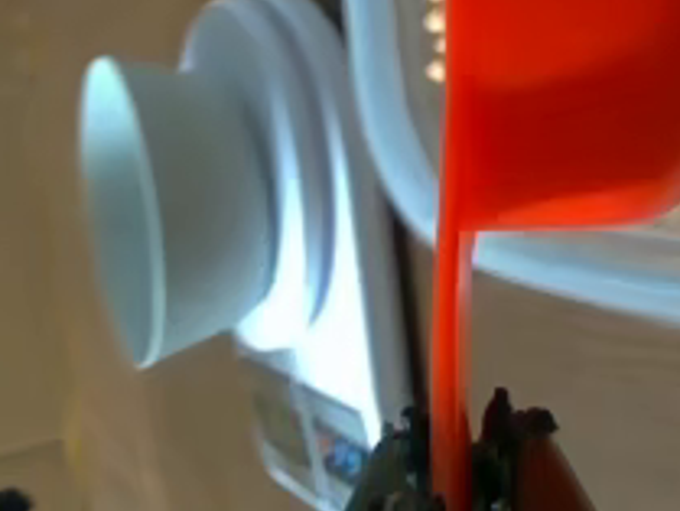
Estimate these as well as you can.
Distance from camera to point 639,353: does it exceed 53 centimetres? (Y/N) N.
Compute the depth of point 261,118 in camera coordinates. Roughly is fine. Don't use digits. Thirty-eight centimetres.
Depth comparison between point 671,441 and point 14,424: which is farther? Point 14,424.
Distance of point 330,144 from the lens? Roughly is fine. Don't use digits. Thirty-seven centimetres.
Compare the depth of point 261,30 and point 297,398; which is closer to the camera? Point 261,30.
